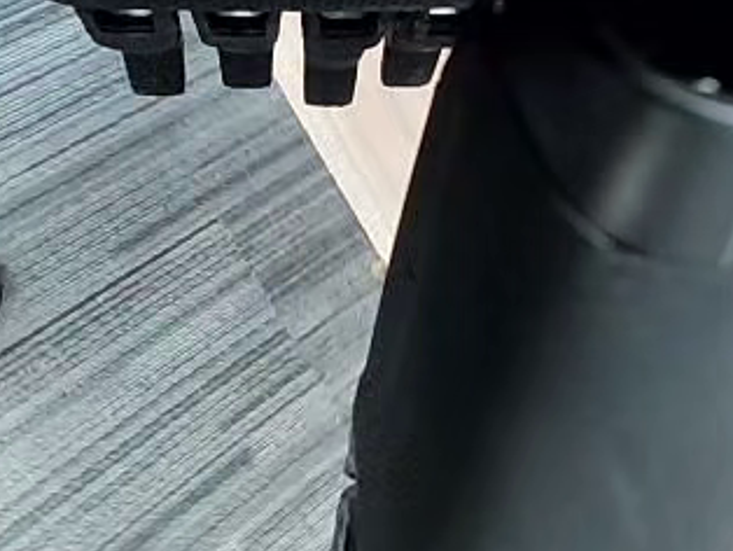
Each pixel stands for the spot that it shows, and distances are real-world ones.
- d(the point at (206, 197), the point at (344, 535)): 0.582 m
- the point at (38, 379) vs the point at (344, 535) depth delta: 0.492 m
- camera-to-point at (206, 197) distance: 0.630 m
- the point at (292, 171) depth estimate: 0.670 m
